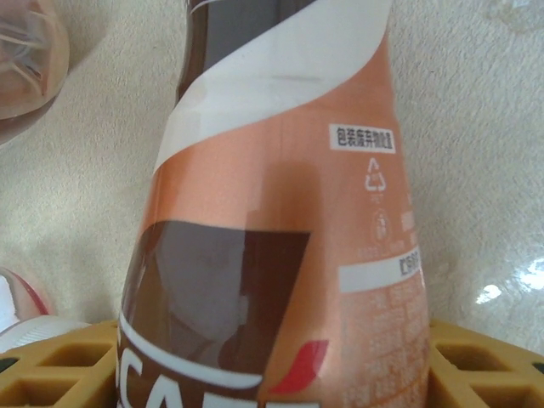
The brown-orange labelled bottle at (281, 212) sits 5.1 cm from the camera.
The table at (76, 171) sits 10.8 cm from the camera.
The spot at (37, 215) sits 11.8 cm from the camera.
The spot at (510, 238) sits 7.8 cm from the camera.
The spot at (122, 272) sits 11.3 cm from the camera.
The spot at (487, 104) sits 7.3 cm from the camera.
